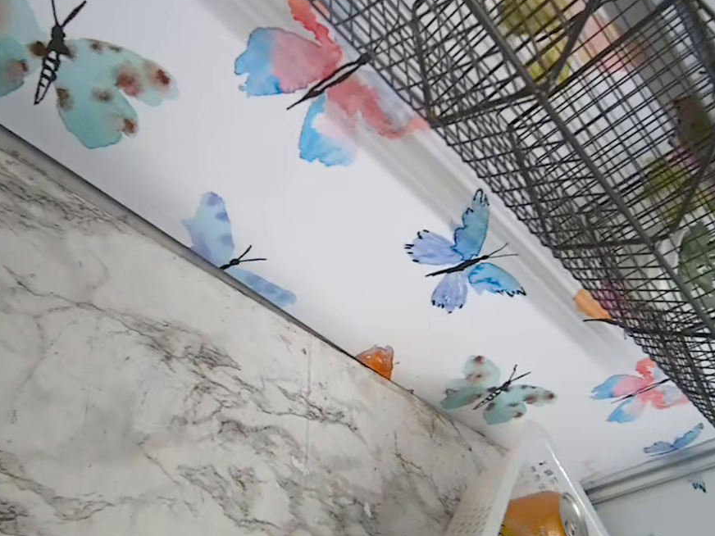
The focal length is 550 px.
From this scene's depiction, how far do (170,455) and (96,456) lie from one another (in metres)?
0.050

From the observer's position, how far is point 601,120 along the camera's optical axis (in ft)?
1.374

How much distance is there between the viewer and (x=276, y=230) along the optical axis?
1.586 feet

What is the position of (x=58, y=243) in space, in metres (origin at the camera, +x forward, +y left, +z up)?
(0.382, 0.207, 0.015)

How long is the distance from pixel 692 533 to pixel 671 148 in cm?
61.9

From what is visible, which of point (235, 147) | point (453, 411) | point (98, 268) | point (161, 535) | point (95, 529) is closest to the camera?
point (95, 529)

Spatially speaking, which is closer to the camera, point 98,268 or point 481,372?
point 98,268

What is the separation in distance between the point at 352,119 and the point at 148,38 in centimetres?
14.9

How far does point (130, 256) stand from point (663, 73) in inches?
15.98

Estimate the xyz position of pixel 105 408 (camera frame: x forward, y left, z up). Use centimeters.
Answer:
(35.4, 16.3, -8.6)

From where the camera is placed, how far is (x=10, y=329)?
33.1 cm

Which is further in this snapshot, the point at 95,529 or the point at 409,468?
the point at 409,468

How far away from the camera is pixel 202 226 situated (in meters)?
0.476

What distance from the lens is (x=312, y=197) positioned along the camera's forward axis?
0.463m

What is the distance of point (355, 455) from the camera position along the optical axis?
1.681 feet

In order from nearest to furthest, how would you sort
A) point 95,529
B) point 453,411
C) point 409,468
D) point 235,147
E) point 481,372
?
1. point 95,529
2. point 235,147
3. point 409,468
4. point 481,372
5. point 453,411

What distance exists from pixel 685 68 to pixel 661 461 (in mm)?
652

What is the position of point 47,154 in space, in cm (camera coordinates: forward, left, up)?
(42.3, 23.7, 8.1)

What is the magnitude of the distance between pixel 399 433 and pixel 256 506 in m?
0.212

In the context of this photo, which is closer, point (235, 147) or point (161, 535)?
point (161, 535)

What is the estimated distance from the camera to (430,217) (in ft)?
1.590

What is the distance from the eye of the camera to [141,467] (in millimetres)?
353

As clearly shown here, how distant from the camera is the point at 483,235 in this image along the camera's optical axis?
1.646 ft
